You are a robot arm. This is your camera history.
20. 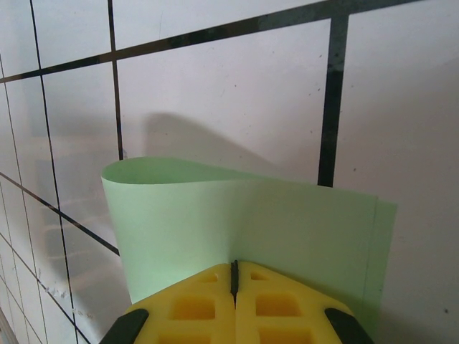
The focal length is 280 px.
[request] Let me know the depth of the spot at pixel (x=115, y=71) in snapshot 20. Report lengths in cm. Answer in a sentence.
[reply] The spot at pixel (x=115, y=71) in snapshot 20 lies at roughly 12.5 centimeters from the camera.
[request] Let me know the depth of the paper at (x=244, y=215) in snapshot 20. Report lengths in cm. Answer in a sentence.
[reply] The photo places the paper at (x=244, y=215) in snapshot 20 at a depth of 8.6 centimeters.
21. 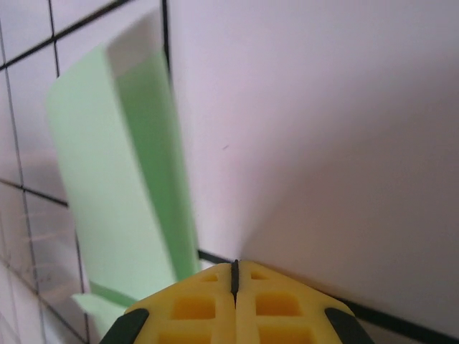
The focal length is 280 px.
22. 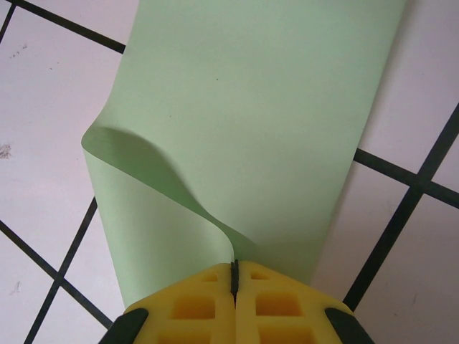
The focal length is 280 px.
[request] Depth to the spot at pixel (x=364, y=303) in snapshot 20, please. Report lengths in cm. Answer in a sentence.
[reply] The distance from the camera to the spot at pixel (x=364, y=303) in snapshot 20 is 6.8 centimeters.
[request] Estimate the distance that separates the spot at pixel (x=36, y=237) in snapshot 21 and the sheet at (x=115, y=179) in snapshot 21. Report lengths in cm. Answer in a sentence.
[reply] The Euclidean distance from the spot at pixel (x=36, y=237) in snapshot 21 to the sheet at (x=115, y=179) in snapshot 21 measures 15.1 centimeters.
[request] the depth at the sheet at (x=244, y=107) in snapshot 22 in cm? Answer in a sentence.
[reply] Seen from the camera, the sheet at (x=244, y=107) in snapshot 22 lies at a depth of 10.0 centimeters.
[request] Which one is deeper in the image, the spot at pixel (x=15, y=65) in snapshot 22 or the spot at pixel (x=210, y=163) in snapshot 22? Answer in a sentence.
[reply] As for the spot at pixel (x=210, y=163) in snapshot 22 and the spot at pixel (x=15, y=65) in snapshot 22, the farther away is the spot at pixel (x=15, y=65) in snapshot 22.
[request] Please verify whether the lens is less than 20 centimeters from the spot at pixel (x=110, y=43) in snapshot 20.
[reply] yes
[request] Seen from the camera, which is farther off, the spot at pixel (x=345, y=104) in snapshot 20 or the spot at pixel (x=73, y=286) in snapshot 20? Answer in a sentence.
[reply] Seen from the camera, of the spot at pixel (x=345, y=104) in snapshot 20 and the spot at pixel (x=73, y=286) in snapshot 20 the further one is the spot at pixel (x=73, y=286) in snapshot 20.
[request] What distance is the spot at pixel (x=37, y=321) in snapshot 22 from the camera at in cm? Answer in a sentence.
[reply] The depth of the spot at pixel (x=37, y=321) in snapshot 22 is 12.3 centimeters.
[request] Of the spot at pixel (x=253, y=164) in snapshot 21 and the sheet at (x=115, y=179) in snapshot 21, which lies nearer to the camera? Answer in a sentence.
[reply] Weighing the spot at pixel (x=253, y=164) in snapshot 21 against the sheet at (x=115, y=179) in snapshot 21 for camera distance, the nearer is the spot at pixel (x=253, y=164) in snapshot 21.
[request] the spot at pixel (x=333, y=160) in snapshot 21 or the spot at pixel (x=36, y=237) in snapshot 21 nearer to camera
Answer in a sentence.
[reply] Of the spot at pixel (x=333, y=160) in snapshot 21 and the spot at pixel (x=36, y=237) in snapshot 21, the camera is closer to the spot at pixel (x=333, y=160) in snapshot 21.
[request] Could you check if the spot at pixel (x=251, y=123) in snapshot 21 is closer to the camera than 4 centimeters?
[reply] no
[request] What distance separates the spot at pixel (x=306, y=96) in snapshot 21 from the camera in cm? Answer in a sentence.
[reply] The estimated depth of the spot at pixel (x=306, y=96) in snapshot 21 from the camera is 7.2 centimeters.
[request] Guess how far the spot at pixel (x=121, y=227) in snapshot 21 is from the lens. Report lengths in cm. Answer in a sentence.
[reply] The camera is separated from the spot at pixel (x=121, y=227) in snapshot 21 by 14.2 centimeters.
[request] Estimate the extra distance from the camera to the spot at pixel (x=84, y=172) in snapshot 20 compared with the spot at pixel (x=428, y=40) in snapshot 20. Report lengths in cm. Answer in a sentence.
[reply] With the spot at pixel (x=428, y=40) in snapshot 20 set to zero depth, the spot at pixel (x=84, y=172) in snapshot 20 sits at 11.5 centimeters.
